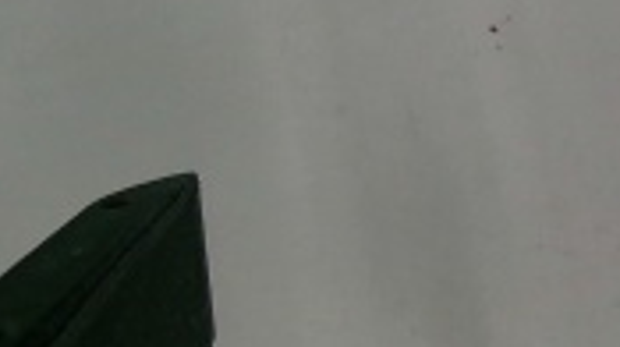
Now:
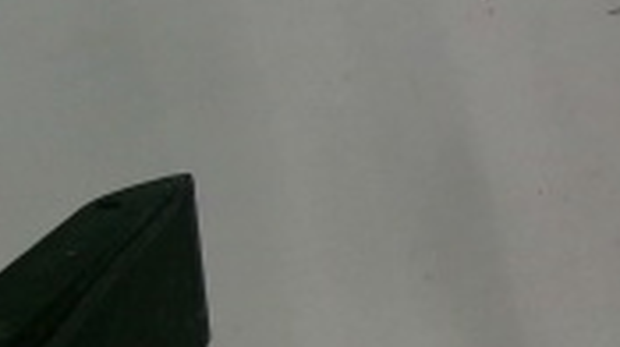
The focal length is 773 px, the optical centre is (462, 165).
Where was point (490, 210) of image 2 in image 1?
[487, 262]
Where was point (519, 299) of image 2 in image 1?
out of view
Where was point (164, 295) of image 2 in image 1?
on the gripper
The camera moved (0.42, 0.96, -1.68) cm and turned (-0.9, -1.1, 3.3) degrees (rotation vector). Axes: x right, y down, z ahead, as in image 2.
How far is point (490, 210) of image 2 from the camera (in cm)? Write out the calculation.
In image 1: (487, 262)
Lens distortion: small
Without the rotation = (487, 262) rotated by (0.9, 1.1, -3.3) degrees = (507, 248)
Parallax in y = 248 - 210 = 38 px
Pixels from centre = 248 - 165 = 83 px
Depth = (focal length * move down - pixels from centre * move ahead) / parallax = (773 * 0.96 - 83 * (-1.68)) / 38 = (742.08 - (-139.44)) / 38 = 881.52 / 38 = 23.2 cm
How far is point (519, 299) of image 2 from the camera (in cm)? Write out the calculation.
In image 1: out of view, so can't triangulate
Depth by eye ~ 23.4 cm
